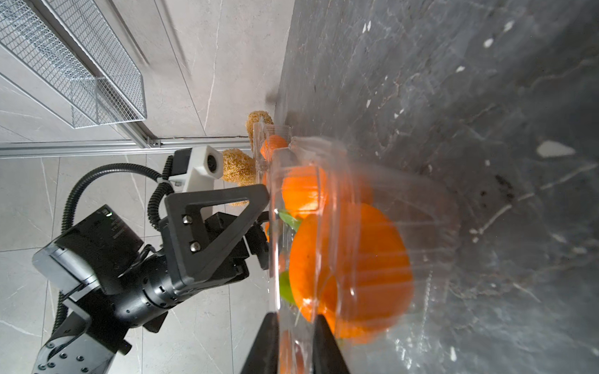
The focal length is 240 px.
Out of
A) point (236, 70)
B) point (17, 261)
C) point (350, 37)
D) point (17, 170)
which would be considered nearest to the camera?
point (350, 37)

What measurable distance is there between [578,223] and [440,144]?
5.9 cm

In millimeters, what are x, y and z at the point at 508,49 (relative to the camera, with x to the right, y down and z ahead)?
(77, -47, 88)

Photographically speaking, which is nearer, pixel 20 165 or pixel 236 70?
pixel 236 70

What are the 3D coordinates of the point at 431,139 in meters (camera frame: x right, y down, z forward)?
(0.070, -0.024, 0.127)

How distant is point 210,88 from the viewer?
585 millimetres

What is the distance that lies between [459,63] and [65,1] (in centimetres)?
46.0

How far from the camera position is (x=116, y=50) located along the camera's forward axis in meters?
0.430

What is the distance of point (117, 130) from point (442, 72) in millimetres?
878

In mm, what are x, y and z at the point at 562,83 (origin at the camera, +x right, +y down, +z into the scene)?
(82, -30, 75)

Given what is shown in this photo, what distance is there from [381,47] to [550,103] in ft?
0.363

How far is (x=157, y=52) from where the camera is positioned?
0.466 metres

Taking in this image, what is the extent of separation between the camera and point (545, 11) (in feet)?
0.255

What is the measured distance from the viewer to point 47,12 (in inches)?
13.75

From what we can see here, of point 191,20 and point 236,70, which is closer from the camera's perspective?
point 191,20

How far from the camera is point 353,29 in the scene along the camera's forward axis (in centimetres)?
20.1

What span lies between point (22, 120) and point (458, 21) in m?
0.948

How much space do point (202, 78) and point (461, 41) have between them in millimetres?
558

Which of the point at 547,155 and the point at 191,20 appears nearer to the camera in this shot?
the point at 547,155

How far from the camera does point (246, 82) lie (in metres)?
0.575

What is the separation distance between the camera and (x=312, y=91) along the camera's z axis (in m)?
0.321

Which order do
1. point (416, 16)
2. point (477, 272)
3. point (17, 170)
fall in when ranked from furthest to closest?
point (17, 170) → point (416, 16) → point (477, 272)

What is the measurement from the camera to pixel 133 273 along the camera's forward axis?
8.75 inches
